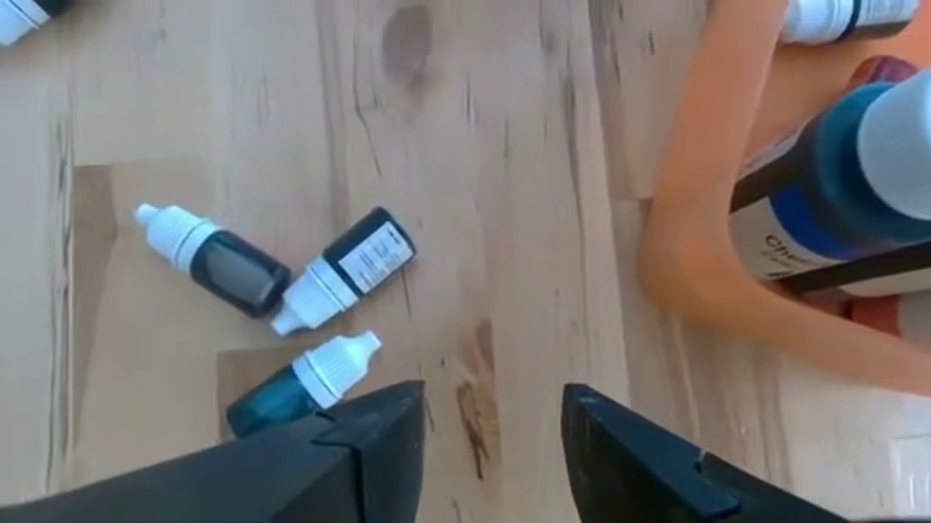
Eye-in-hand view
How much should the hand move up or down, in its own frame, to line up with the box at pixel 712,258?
It's 21mm up in the gripper's frame.
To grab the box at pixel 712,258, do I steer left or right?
Right, no doubt.
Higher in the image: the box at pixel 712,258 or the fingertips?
In the image, the box at pixel 712,258 appears higher than the fingertips.
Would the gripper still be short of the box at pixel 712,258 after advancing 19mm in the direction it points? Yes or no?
Yes
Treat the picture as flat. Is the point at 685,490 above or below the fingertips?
The point at 685,490 appears below the fingertips in the picture.
